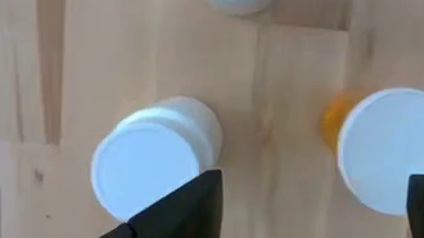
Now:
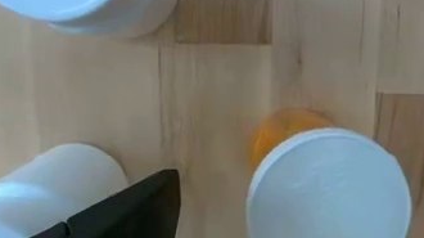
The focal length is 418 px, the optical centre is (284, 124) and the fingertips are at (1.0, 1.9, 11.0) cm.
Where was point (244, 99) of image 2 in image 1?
[322, 75]
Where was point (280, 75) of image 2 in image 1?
[354, 57]
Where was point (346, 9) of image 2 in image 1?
[413, 9]
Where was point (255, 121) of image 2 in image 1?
[329, 94]
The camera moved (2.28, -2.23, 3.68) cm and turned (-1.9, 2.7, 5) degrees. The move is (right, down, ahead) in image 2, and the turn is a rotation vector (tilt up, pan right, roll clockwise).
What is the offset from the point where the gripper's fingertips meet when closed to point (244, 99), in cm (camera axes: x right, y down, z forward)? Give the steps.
In image 1: (322, 75)
Lens distortion: small
Corrected for the turn = (322, 75) rotated by (1.9, -2.7, -5) degrees = (297, 59)
Shift in x = 297 − 244 = 53 px
Pixels from centre = 297 − 284 = 13 px
Depth = (focal length × move right − pixels from centre × move ahead) / shift = (418 × 2.28 − 13 × 3.68) / 53 = (953.04 − 47.84) / 53 = 905.2 / 53 = 17.1 cm
Right of the camera = (x − centre x) × depth / focal length = (244 − 284) × 17.1 / 418 = -1.6 cm
Down from the camera = (y − centre y) × depth / focal length = (99 − 124) × 17.1 / 418 = -1.0 cm
From the fingertips = (right, down, depth) − fingertips = (-1.6, -1.0, 17.1) − (1.0, 1.9, 11.0) = (-2.6, -2.9, 6.1) cm
Is that point where the fingertips would close? no
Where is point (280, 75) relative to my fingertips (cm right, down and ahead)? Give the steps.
In image 1: (354, 57)
Lens distortion: small
Corrected for the turn = (354, 57) rotated by (1.9, -2.7, -5) degrees = (328, 38)
Shift in x = 328 − 280 = 48 px
Pixels from centre = 328 − 284 = 44 px
Depth = (focal length × move right − pixels from centre × move ahead) / shift = (418 × 2.28 − 44 × 3.68) / 48 = (953.04 − 161.92) / 48 = 791.12 / 48 = 16.5 cm
Right of the camera = (x − centre x) × depth / focal length = (280 − 284) × 16.5 / 418 = -0.2 cm
Down from the camera = (y − centre y) × depth / focal length = (75 − 124) × 16.5 / 418 = -1.9 cm
From the fingertips = (right, down, depth) − fingertips = (-0.2, -1.9, 16.5) − (1.0, 1.9, 11.0) = (-1.2, -3.8, 5.5) cm
Is that point where the fingertips would close? no
